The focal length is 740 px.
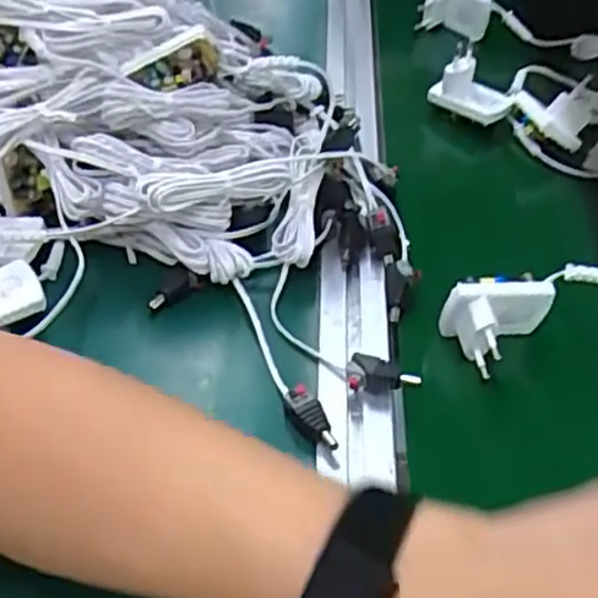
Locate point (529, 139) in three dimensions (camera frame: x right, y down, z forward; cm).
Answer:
(17.6, -12.0, 59.5)

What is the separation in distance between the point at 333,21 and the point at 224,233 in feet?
1.306

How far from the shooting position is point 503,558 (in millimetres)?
217

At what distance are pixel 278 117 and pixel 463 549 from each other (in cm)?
36.6

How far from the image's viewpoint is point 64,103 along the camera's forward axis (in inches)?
17.18

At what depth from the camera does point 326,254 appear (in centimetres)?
48.7

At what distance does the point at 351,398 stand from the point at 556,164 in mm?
291

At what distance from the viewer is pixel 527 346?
0.453 metres

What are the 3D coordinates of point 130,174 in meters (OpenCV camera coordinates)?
(-0.097, -0.070, 0.430)

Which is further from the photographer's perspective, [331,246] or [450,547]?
[331,246]

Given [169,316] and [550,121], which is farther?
[550,121]

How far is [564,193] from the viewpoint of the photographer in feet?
2.040

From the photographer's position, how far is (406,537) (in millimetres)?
216

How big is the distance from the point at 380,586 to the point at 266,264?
272 millimetres

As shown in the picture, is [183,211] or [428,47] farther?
[428,47]

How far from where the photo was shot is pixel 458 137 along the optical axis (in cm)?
63.3

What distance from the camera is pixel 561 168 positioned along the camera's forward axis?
1.945 ft

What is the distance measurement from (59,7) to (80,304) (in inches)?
7.61

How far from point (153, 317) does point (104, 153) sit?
0.318 ft

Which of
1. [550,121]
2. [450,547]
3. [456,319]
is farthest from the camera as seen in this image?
[550,121]

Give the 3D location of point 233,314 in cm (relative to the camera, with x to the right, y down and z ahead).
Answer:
(-4.0, 1.0, 44.1)

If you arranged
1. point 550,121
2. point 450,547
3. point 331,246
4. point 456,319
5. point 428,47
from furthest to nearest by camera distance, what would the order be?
point 428,47
point 550,121
point 331,246
point 456,319
point 450,547

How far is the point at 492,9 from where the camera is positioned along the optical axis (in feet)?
2.332
